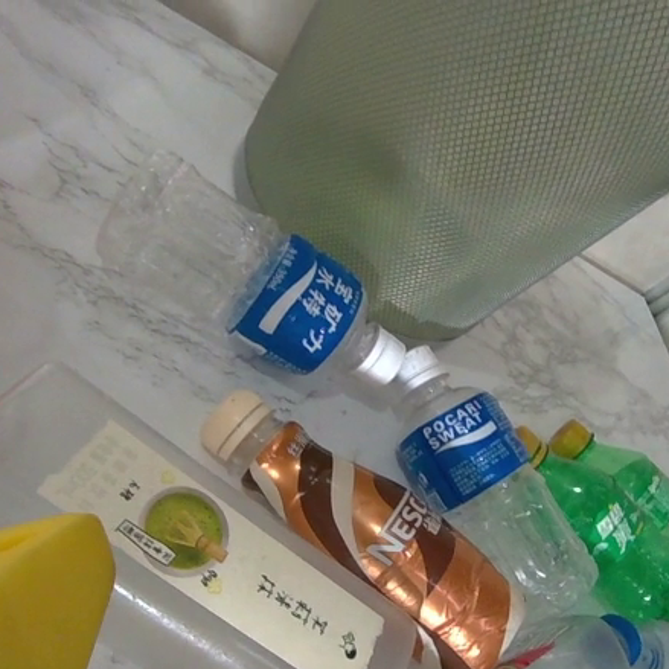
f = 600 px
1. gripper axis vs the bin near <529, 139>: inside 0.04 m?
No.
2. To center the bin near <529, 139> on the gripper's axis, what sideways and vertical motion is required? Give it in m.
0.053 m right / 0.028 m up.
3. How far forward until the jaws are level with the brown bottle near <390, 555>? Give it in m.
0.109 m.
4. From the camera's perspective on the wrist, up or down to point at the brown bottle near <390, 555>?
Down.
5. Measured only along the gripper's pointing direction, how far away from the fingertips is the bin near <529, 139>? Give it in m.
0.220 m.
